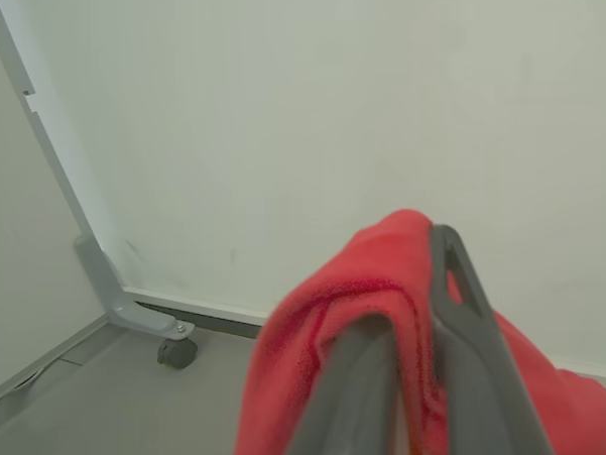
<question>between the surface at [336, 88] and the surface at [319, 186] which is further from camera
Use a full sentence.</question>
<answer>Seen from the camera, of the surface at [336, 88] and the surface at [319, 186] the further one is the surface at [319, 186].</answer>
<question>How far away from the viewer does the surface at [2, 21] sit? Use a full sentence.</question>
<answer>From where the picture was taken, the surface at [2, 21] is about 91.5 cm away.</answer>
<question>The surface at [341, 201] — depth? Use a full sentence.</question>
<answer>By my estimate, the surface at [341, 201] is 70.6 cm from the camera.</answer>
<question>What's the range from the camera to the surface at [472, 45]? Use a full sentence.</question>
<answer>The photo places the surface at [472, 45] at a depth of 49.4 cm.</answer>
